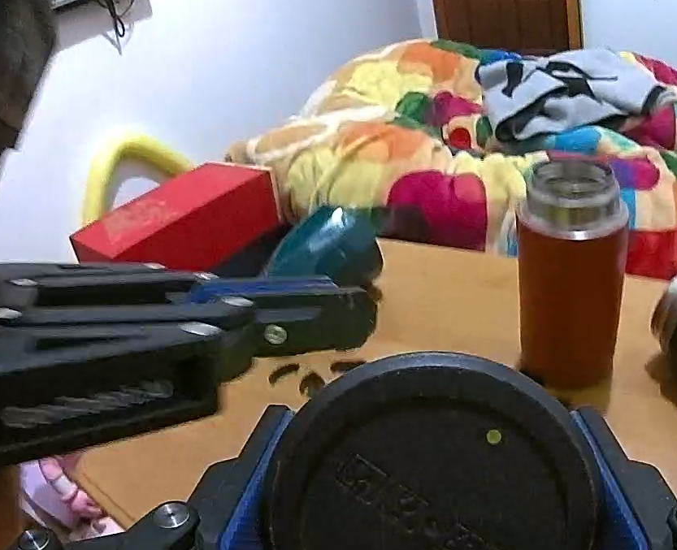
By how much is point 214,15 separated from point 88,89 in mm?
561

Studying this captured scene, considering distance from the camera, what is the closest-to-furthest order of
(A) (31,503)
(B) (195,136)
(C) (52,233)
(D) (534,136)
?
(A) (31,503) → (D) (534,136) → (C) (52,233) → (B) (195,136)

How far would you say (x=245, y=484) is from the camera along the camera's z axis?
0.089m

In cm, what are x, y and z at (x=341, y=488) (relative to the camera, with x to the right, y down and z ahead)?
(0.0, 3.9, 8.7)

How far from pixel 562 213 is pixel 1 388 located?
22.7 centimetres

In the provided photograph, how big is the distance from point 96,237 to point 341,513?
637 millimetres

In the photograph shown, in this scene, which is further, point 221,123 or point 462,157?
point 221,123

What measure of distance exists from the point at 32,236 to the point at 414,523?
138.8 cm

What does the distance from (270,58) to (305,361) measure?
5.730 feet

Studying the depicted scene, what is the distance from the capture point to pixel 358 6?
2227 millimetres

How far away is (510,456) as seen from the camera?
0.083 m

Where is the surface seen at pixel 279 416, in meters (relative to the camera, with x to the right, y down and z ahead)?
(-0.014, 0.032, 0.112)

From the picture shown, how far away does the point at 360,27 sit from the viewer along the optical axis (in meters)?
2.274

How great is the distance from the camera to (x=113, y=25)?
1250mm

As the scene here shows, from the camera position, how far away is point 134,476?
11.77 inches

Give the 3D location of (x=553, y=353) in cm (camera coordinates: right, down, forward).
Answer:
(12.2, 4.5, 26.6)

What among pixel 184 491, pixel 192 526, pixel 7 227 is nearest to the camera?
pixel 192 526

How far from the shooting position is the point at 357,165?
67.4 cm

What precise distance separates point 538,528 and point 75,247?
706 millimetres

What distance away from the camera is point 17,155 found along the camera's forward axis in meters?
1.100

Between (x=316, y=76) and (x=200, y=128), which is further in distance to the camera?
(x=316, y=76)

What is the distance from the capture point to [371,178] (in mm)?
659

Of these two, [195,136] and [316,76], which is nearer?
[195,136]
